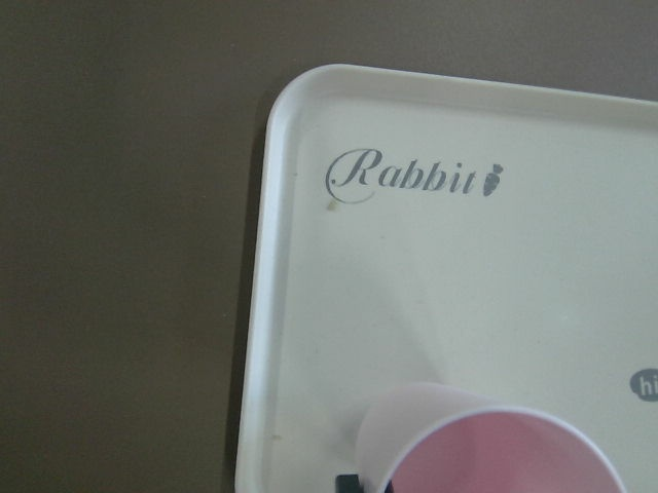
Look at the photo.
Q: Q: distance between the spot at pixel (616, 235) and the spot at pixel (307, 179)? (in centimetres)
A: 15.9 cm
Q: Q: distance between the spot at pixel (331, 427) and the spot at pixel (205, 76)? (in centimetres)
A: 17.5 cm
Q: Q: distance between the spot at pixel (155, 278) and the spot at pixel (64, 316)? (in centimetres)
A: 4.3 cm
Q: How far does the camera sit from the spot at pixel (64, 316)? (in centimetres)
A: 21.2 cm
Q: What's the distance to the spot at pixel (331, 427) from the camera position? (in centimetres)
A: 22.0 cm
Q: Is the spot at pixel (205, 76) less than 10 cm from the camera? Write 1 for yes and 0 for no.
A: 0
